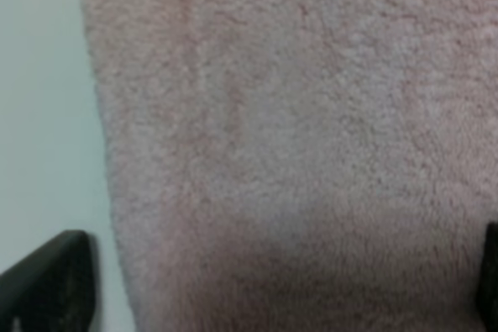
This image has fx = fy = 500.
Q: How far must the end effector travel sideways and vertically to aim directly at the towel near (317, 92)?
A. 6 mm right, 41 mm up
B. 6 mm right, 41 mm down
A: A
